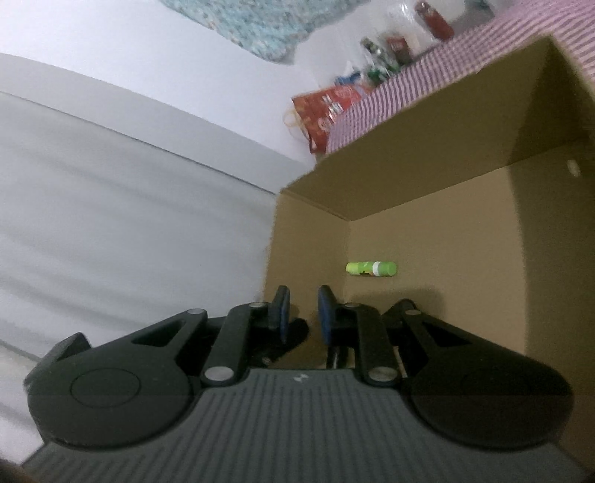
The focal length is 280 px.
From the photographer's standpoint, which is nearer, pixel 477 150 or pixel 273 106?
pixel 477 150

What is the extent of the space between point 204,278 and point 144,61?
38.66 inches

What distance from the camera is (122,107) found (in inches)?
34.87

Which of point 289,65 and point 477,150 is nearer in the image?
point 477,150

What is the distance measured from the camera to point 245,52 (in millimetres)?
1142

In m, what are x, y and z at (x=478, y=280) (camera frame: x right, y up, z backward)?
(0.151, -0.037, -0.207)

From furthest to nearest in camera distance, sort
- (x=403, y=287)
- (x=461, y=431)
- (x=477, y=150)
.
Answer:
(x=403, y=287)
(x=477, y=150)
(x=461, y=431)

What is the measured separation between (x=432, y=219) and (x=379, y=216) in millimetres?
81

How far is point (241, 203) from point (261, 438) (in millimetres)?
1335

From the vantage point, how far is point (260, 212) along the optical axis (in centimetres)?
138.1

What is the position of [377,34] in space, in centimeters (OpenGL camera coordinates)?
(34.5, 93.7, -101.2)

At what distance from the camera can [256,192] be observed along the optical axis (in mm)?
1383

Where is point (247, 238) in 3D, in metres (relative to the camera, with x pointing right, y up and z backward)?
(-0.262, -0.002, -1.326)

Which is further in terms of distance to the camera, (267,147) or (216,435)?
(267,147)

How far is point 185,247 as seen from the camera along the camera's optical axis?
1151 millimetres

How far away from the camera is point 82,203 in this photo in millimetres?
895

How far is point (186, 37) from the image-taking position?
97.0cm

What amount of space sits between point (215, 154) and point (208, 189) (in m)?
0.173

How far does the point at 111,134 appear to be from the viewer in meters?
0.995

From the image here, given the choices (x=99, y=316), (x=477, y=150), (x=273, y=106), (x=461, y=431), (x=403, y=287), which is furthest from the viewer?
(x=273, y=106)

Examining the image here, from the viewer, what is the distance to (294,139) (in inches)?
46.84

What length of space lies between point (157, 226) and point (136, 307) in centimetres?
35.4

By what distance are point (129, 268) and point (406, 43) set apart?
1.531 metres
